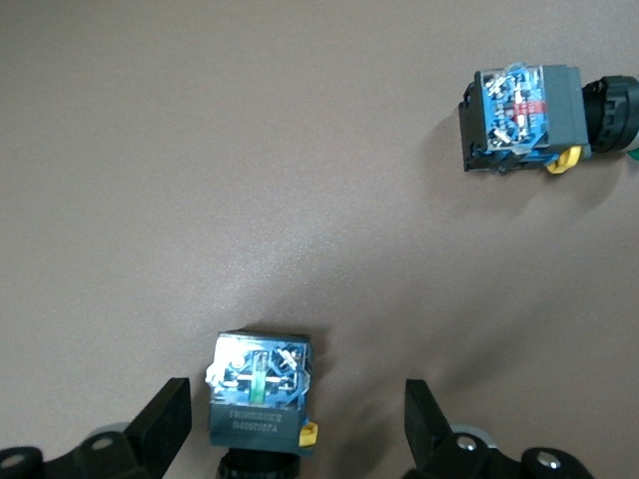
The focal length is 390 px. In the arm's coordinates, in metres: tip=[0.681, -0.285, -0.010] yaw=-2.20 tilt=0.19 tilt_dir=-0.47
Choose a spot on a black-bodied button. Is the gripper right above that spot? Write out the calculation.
Black-bodied button: pixel (261, 395)
Where the gripper would land: (298, 390)
Error right in the picture ~ -0.010 m
Error up in the picture ~ 0.007 m
Picture right, in the arm's axes = (cos(yaw), sin(yaw)) = (cos(-2.20), sin(-2.20)) = (-0.589, -0.808)
Picture up, in the arm's axes = (-sin(yaw), cos(yaw)) = (0.808, -0.589)
Move = error right * picture right + error up * picture up = -0.010 * (-0.589, -0.808) + 0.007 * (0.808, -0.589) = (0.012, 0.004) m
New position = tip + move = (0.681, -0.285) + (0.012, 0.004) = (0.693, -0.281) m
Length of the move = sqrt(0.012**2 + 0.004**2) = 0.013 m
Lined up (within 0.02 m)? 0.013 < 0.02, so yes
